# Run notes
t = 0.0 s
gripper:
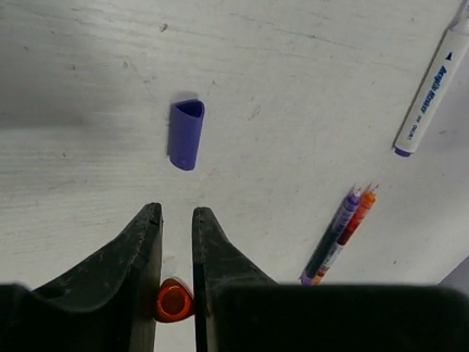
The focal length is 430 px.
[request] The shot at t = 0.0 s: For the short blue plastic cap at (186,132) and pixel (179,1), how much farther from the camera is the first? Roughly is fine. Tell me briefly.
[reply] Around 3 centimetres deeper.
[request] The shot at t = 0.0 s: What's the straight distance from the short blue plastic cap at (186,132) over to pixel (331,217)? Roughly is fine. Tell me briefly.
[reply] Around 19 centimetres, point to point.
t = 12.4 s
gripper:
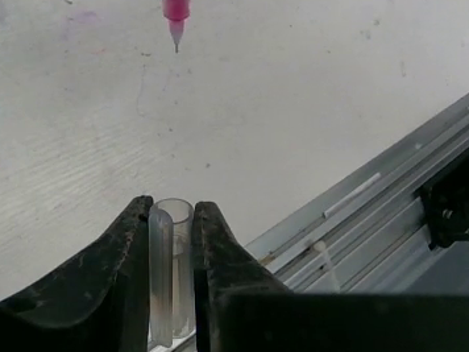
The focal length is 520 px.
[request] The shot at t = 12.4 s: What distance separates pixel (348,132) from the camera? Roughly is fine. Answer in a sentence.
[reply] That's 44 centimetres.
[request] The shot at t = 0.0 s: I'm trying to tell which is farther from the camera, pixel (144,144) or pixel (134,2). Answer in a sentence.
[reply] Pixel (144,144), it's more distant.
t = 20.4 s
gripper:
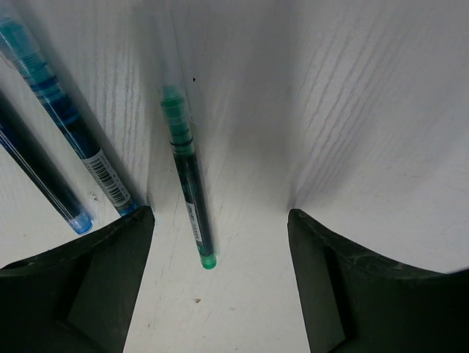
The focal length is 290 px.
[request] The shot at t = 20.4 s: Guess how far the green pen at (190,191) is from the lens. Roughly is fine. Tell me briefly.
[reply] Roughly 13 centimetres from the viewpoint.
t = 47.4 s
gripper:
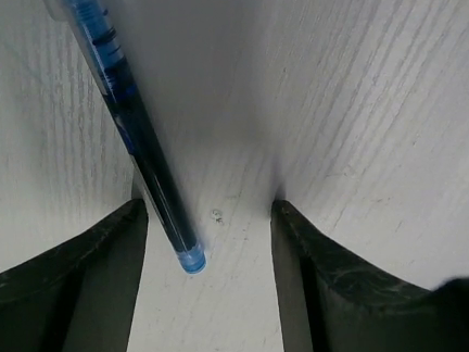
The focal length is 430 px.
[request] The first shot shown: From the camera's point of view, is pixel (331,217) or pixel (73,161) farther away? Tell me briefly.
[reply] Probably pixel (331,217).
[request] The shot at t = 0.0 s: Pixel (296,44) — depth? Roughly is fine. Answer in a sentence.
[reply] It's roughly 19 centimetres from the lens.
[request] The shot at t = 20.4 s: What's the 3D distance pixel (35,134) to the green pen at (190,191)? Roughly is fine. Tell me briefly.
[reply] approx 7 centimetres
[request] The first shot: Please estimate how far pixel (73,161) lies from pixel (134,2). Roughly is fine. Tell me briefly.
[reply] Approximately 7 centimetres.
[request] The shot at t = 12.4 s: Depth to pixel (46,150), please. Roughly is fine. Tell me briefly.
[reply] About 29 centimetres.
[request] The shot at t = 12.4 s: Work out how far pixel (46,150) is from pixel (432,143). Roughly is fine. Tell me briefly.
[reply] About 37 centimetres.
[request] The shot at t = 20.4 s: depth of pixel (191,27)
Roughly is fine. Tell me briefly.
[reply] Around 9 centimetres.
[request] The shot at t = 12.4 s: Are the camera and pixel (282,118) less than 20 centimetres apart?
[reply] No
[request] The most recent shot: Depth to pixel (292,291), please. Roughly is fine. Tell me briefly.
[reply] Maybe 10 centimetres.
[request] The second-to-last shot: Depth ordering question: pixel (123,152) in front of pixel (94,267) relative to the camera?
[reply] No
